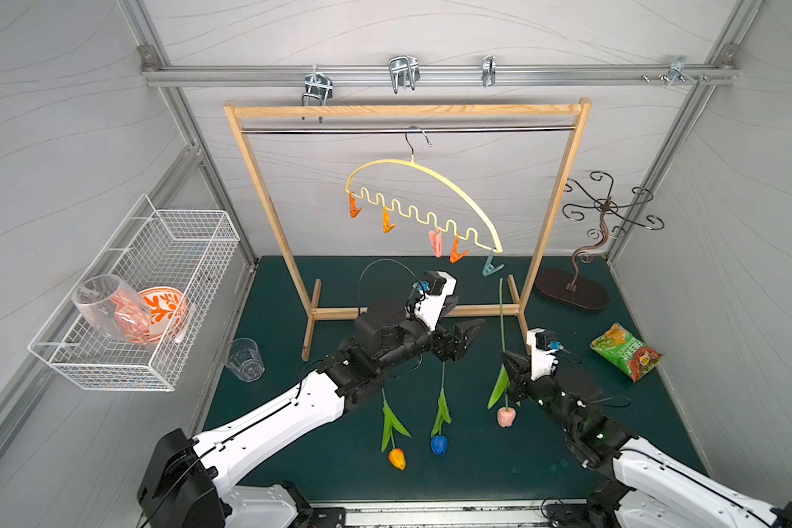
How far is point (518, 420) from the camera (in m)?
0.825
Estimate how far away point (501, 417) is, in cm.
81.6
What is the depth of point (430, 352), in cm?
65.2
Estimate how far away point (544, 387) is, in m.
0.699
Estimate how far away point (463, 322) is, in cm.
62.1
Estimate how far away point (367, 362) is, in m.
0.574
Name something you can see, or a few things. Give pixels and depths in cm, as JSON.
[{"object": "clear drinking glass", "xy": [244, 361], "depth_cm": 99.2}]
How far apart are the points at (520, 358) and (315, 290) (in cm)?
64.7
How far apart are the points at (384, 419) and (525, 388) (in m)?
0.345
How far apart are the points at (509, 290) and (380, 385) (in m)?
0.696
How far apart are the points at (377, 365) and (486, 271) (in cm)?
32.4
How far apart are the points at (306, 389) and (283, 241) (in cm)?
43.3
